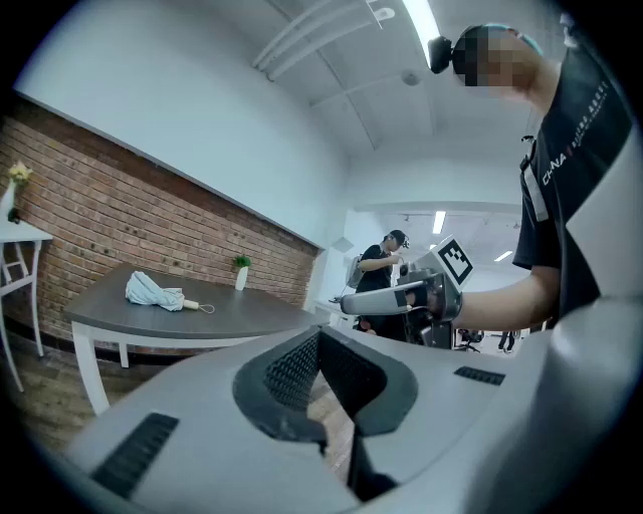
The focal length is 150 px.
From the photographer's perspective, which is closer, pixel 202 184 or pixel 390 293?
pixel 390 293

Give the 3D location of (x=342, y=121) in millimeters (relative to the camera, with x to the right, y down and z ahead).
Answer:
(303, -1929, 1781)

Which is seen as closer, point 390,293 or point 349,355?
point 349,355

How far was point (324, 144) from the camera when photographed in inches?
72.59

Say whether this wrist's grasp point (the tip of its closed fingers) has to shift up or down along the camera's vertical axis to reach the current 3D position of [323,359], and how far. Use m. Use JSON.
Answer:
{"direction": "down", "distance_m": 0.022}

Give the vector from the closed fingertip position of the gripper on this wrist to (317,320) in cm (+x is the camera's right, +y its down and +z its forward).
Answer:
(-3.0, 39.6, 86.7)

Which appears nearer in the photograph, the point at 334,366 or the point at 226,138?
the point at 334,366

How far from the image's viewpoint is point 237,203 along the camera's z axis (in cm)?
110.9

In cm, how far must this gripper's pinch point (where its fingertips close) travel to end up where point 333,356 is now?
2.6

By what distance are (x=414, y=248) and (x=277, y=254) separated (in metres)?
4.561

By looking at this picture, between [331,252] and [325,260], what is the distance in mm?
142

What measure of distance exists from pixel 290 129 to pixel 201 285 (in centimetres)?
175.1

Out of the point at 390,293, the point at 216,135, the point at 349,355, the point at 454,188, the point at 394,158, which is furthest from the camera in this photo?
the point at 394,158

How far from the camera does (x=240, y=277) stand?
3.869 ft

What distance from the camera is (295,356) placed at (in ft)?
0.254

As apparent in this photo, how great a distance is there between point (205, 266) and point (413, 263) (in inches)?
52.60

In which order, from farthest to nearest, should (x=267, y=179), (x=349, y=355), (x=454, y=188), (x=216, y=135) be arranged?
(x=454, y=188)
(x=267, y=179)
(x=216, y=135)
(x=349, y=355)

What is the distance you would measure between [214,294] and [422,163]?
2725mm

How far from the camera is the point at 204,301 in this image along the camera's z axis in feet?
2.138

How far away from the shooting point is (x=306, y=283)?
2.042 meters

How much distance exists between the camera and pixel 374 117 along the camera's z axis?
5.715 feet

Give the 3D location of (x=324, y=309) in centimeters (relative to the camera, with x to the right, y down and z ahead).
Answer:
(3.4, 66.3, 175.6)

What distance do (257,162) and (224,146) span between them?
0.315 m

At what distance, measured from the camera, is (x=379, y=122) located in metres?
1.803

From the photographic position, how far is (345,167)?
2.306m

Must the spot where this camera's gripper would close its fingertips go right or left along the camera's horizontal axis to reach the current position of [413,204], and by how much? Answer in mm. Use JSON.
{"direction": "right", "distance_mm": 1173}

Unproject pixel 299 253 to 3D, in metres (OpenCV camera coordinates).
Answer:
(-0.266, -0.013, 1.884)
